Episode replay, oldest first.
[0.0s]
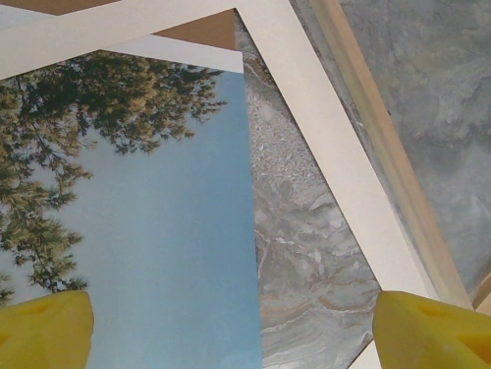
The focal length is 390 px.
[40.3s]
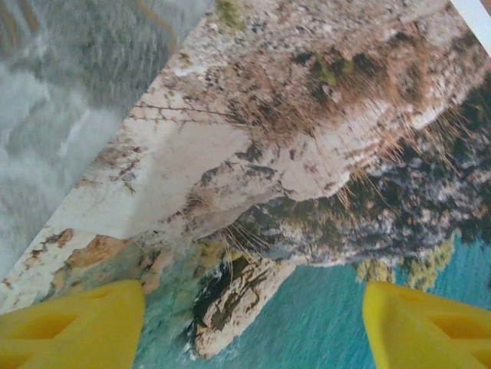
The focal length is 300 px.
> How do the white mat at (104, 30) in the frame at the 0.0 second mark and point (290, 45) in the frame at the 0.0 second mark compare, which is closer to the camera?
The white mat at (104, 30) in the frame at the 0.0 second mark.
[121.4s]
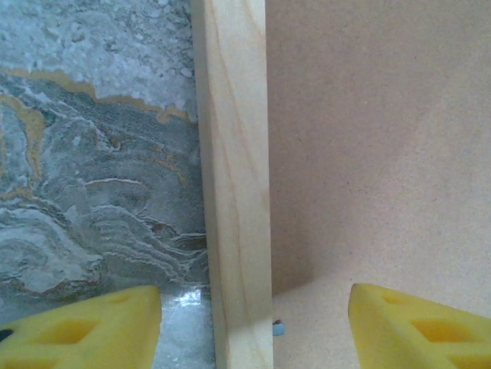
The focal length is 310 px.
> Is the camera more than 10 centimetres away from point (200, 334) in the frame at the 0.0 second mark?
Yes.
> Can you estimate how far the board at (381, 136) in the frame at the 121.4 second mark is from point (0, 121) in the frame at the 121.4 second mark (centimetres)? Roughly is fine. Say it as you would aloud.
Eleven centimetres.
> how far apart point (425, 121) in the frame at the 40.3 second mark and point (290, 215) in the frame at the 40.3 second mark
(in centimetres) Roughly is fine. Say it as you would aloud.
Eight centimetres.
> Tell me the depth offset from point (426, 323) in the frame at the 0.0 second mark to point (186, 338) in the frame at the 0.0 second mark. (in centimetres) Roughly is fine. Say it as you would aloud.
Fourteen centimetres.
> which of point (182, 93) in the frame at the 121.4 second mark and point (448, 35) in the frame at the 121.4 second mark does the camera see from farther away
Point (448, 35) in the frame at the 121.4 second mark.
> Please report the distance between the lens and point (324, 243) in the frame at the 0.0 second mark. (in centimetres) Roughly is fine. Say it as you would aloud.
Twenty-seven centimetres.
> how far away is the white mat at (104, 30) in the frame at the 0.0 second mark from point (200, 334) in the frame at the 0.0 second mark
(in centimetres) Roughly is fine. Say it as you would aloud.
Eighteen centimetres.
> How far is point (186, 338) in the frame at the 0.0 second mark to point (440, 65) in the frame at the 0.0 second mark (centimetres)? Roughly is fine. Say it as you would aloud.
Thirty-five centimetres.
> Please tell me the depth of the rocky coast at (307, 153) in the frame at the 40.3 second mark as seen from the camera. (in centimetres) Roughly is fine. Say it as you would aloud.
Twelve centimetres.
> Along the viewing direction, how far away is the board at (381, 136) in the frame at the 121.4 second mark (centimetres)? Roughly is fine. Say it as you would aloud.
Eleven centimetres.
